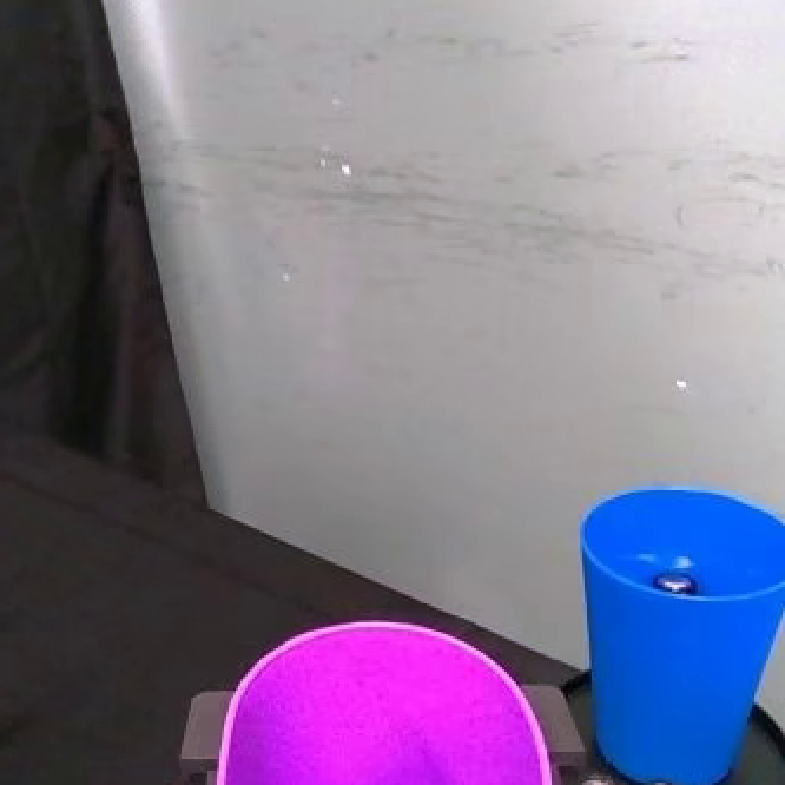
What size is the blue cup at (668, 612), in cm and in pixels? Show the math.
Real size ≈ 9.4 cm
Edges: (617, 766), (709, 491)
Apparent size = √((709 - 617)² + (766 - 491)²) = 290 px
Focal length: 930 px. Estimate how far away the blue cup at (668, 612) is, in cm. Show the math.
Distance from the camera = focal length × real size / apparent size = 930 × 9.4 / 290 = 30.1 cm
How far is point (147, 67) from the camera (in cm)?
95.6
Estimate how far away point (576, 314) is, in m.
0.74
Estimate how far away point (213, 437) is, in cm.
111.8
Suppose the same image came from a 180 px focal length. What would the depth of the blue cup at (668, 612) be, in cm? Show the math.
Distance from the camera = focal length × real size / apparent size = 180 × 9.4 / 290 = 5.8 cm
